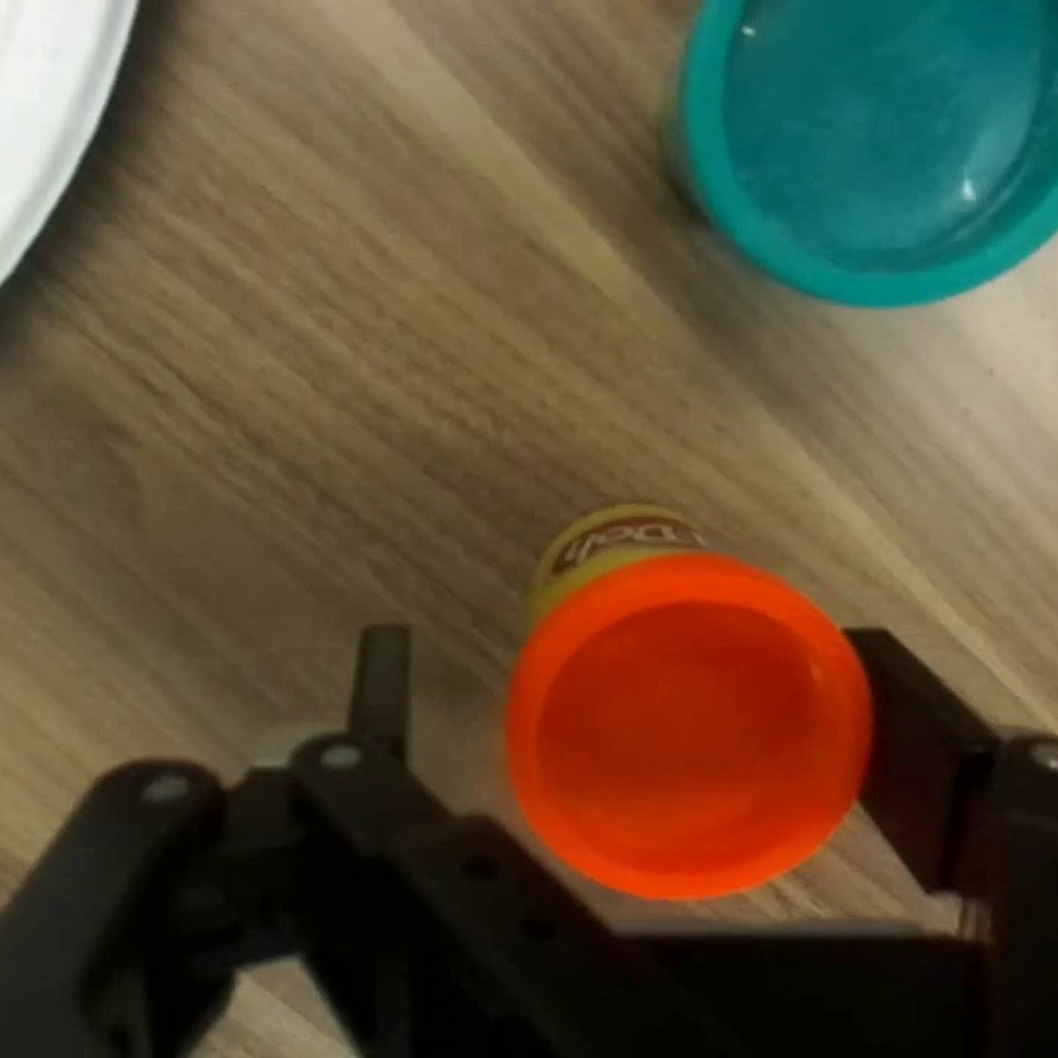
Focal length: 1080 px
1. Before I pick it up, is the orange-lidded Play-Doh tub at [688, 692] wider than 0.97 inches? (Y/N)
Y.
